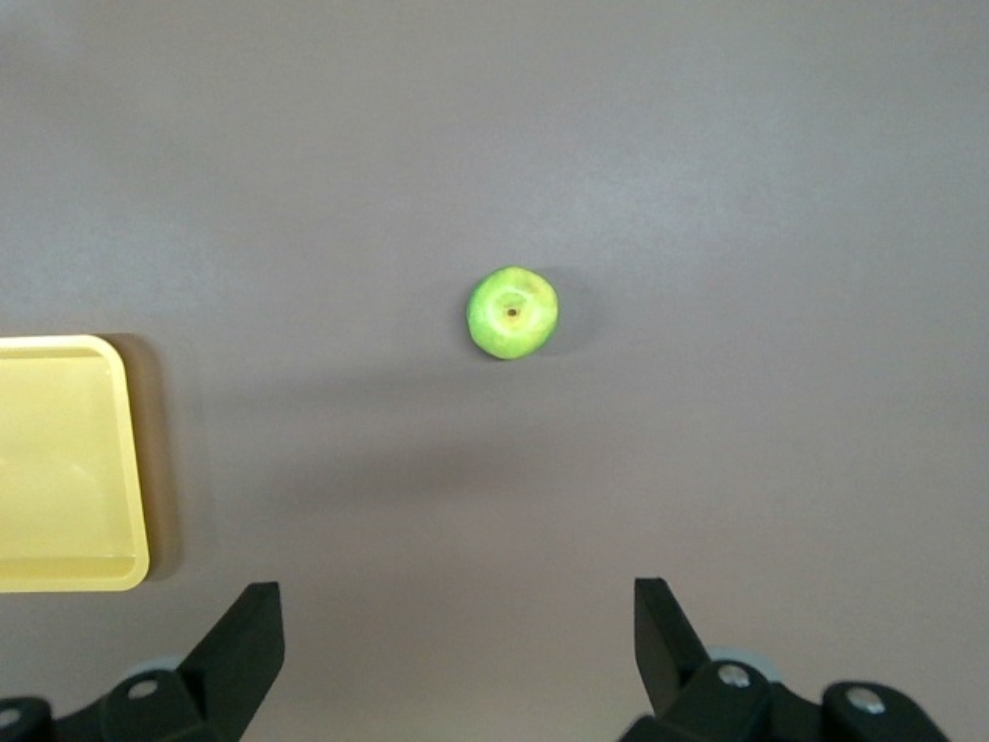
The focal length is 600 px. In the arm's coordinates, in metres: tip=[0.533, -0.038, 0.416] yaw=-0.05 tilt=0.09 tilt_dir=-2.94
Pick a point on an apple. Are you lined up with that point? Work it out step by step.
Apple: at (513, 313)
Going straight down, the gripper lands at: (519, 376)
Gap right in the image ~ -0.002 m
Gap up in the image ~ 0.062 m
Image right, in the arm's axes = (cos(yaw), sin(yaw)) = (cos(-0.05), sin(-0.05)) = (0.999, -0.050)
Image up, in the arm's axes = (-sin(yaw), cos(yaw)) = (0.050, 0.999)
Move = gap right * image right + gap up * image up = -0.002 * (0.999, -0.050) + 0.062 * (0.050, 0.999) = (0.001, 0.062) m
Target = tip + move = (0.533, -0.038) + (0.001, 0.062) = (0.534, 0.024) m
Length of the move = sqrt(0.001**2 + 0.062**2) = 0.062 m
Lined up (within 0.02 m)? 0.062 >= 0.02, so no
